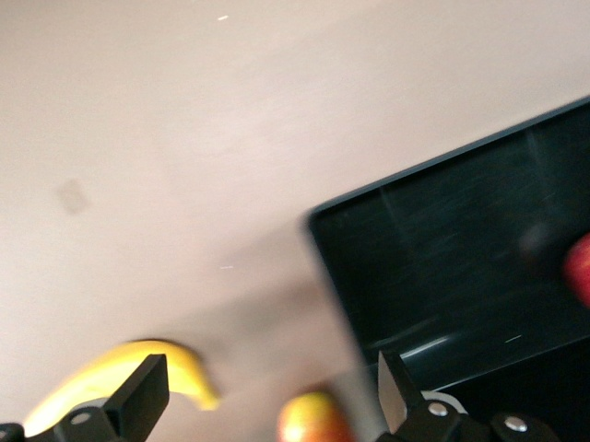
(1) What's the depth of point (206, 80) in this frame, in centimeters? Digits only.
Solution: 32.2
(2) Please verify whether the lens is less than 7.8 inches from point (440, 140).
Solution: No
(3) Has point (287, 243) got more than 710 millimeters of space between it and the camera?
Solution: No
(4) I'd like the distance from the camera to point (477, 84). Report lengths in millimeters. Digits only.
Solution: 320
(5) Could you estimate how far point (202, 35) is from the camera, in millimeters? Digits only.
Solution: 317
